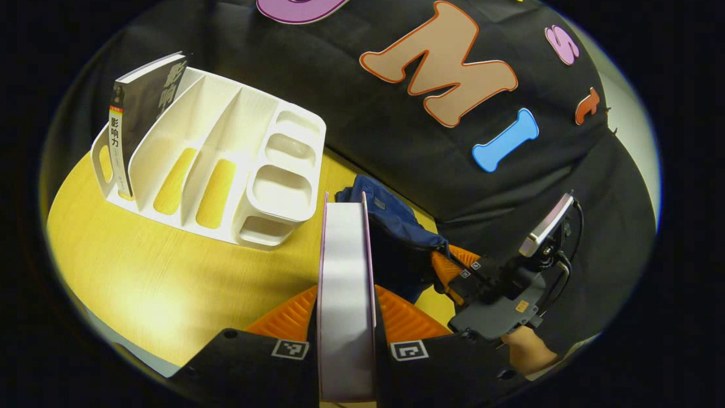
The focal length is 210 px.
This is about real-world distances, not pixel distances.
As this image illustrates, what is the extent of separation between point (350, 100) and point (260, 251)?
1.391ft

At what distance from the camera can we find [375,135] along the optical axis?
553 mm

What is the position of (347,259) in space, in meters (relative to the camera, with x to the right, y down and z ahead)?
(-0.009, 0.041, 0.130)

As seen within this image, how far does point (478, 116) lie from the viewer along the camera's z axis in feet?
1.591

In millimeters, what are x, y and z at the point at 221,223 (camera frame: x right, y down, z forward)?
(-241, 41, 299)

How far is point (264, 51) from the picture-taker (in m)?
0.310

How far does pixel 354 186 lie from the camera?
1.862 ft

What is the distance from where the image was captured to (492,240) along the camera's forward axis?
785 mm

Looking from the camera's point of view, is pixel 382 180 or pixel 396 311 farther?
pixel 382 180

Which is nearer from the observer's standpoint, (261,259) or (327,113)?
(261,259)

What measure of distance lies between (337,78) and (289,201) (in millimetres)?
338

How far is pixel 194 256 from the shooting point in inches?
9.18

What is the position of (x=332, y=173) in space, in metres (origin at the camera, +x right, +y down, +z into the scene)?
(-0.089, -0.105, 0.610)

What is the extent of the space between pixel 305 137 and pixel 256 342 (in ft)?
1.130

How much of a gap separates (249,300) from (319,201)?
0.313 m

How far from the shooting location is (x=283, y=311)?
0.310 ft

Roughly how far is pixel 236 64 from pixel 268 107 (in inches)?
9.30

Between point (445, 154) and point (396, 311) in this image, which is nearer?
point (396, 311)

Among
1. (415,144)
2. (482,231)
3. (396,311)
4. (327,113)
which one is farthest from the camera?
(482,231)

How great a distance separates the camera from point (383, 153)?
62.1 cm

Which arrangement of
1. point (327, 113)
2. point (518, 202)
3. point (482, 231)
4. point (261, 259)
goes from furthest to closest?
point (482, 231) → point (518, 202) → point (327, 113) → point (261, 259)

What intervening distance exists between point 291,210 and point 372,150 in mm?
409

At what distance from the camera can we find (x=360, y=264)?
0.128 m
